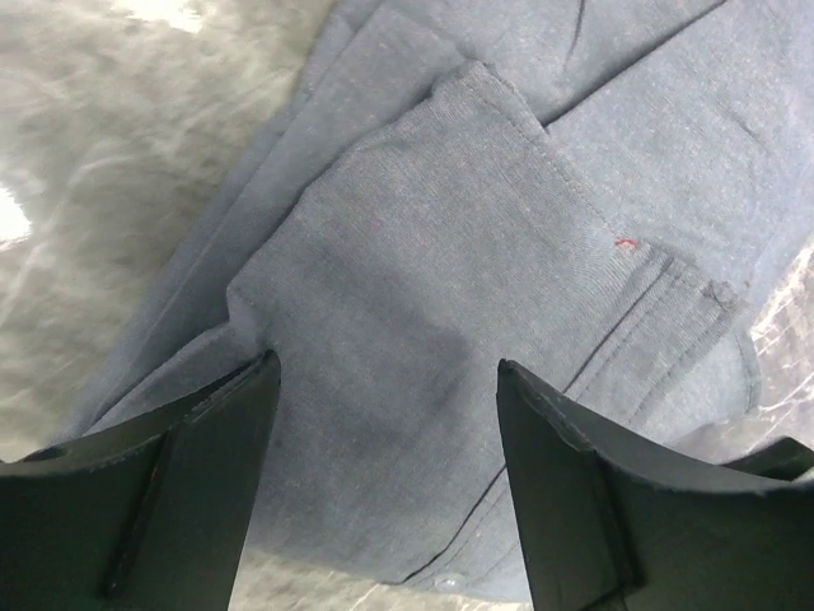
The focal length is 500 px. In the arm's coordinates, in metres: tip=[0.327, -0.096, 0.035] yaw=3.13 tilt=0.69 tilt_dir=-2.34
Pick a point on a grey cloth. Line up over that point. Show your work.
Grey cloth: pixel (473, 236)
Spot straight below the gripper: (377, 360)
Offset right in the image ≈ 0.032 m
Offset up in the image ≈ 0.036 m
Image right, in the arm's axes = (cos(yaw), sin(yaw)) = (cos(3.13), sin(3.13)) = (-1.000, 0.012)
Image up, in the arm's axes = (-sin(yaw), cos(yaw)) = (-0.012, -1.000)
Move = offset right * image right + offset up * image up = 0.032 * (-1.000, 0.012) + 0.036 * (-0.012, -1.000) = (-0.032, -0.036) m
Target = tip + move = (0.327, -0.096) + (-0.032, -0.036) = (0.295, -0.132) m
Length of the move = sqrt((-0.032)^2 + (-0.036)^2) = 0.048 m
Lined up before the move (within 0.02 m)? 0.048 >= 0.02, so no
